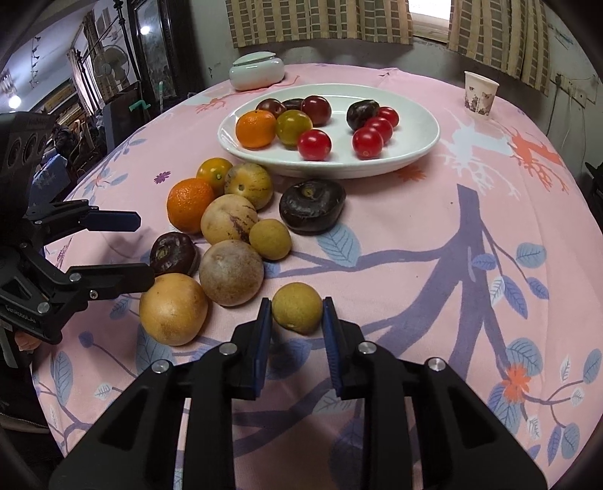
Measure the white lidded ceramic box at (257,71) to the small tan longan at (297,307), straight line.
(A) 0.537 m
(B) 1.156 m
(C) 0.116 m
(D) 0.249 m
A
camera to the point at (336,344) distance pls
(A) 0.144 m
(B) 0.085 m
B
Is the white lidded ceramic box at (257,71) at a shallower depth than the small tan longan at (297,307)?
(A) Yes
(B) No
B
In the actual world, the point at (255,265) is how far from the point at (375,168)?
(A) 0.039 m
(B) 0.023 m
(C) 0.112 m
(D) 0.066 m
C
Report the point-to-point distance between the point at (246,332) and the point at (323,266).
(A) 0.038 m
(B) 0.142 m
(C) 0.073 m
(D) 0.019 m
C
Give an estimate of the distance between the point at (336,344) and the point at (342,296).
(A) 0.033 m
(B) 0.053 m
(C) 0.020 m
B
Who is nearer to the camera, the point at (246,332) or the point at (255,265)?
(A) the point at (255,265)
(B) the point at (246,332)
B
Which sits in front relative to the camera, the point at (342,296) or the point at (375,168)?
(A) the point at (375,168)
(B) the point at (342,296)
B
